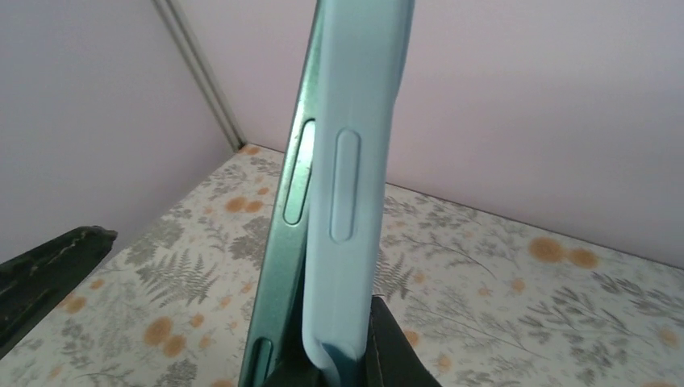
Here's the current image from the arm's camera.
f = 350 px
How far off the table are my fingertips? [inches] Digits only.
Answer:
12.2
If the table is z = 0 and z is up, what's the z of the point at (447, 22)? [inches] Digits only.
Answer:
10.2
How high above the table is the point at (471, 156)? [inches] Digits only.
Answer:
3.5
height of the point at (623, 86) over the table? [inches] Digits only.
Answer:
8.2
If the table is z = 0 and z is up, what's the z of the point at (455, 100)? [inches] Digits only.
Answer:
6.7
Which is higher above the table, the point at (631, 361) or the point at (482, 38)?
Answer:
point at (482, 38)
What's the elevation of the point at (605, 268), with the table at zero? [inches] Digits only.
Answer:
0.0
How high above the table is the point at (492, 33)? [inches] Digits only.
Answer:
9.9
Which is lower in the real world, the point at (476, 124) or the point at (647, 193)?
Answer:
point at (647, 193)
